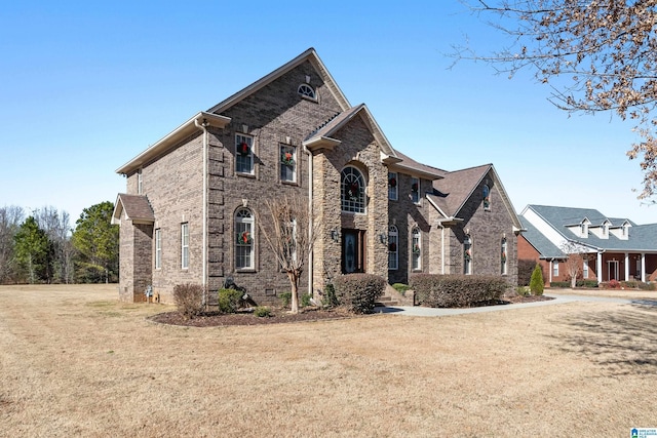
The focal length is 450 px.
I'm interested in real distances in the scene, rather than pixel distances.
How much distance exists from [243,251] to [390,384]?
11.0 meters

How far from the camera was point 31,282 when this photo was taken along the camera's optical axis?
41.0 metres

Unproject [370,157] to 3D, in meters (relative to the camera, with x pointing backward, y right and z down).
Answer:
(-20.08, 1.85, -2.75)

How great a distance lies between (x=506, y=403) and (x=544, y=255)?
35.9 meters

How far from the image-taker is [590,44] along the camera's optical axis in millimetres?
6785

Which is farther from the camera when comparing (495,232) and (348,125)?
(495,232)

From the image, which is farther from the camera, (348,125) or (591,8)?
(348,125)

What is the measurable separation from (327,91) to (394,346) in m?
13.5

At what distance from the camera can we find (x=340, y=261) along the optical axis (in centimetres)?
1878

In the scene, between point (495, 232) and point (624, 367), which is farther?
point (495, 232)

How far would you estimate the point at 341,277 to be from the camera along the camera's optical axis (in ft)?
53.2

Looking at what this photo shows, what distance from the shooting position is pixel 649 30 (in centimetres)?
637

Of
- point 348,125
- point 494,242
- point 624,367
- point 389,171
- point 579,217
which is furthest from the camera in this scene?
point 579,217

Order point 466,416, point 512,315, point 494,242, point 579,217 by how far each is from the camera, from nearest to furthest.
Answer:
point 466,416, point 512,315, point 494,242, point 579,217

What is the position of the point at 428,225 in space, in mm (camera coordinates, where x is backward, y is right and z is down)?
(-24922, 5541, 341)

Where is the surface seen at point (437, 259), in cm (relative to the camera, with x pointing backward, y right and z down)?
(-2466, 599, 219)

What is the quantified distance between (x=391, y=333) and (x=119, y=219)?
58.3 feet

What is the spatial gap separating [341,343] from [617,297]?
2323cm

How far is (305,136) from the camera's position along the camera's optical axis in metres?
19.0

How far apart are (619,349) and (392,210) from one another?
13.5m

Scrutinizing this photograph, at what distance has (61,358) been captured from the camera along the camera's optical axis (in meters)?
8.50

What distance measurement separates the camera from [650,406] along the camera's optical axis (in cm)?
604

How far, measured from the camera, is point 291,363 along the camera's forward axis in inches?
322
